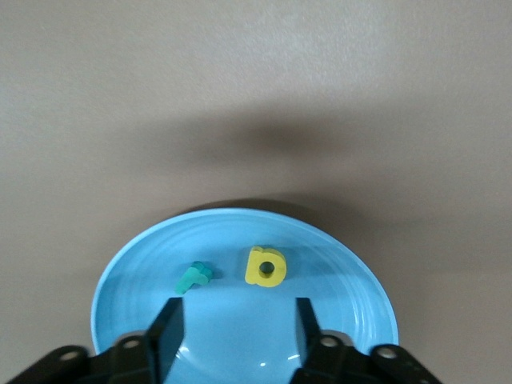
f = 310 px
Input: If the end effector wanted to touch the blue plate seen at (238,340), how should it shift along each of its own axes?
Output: 0.4 cm left, 4.5 cm down, 5.1 cm forward.
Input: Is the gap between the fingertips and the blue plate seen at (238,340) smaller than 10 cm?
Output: Yep.
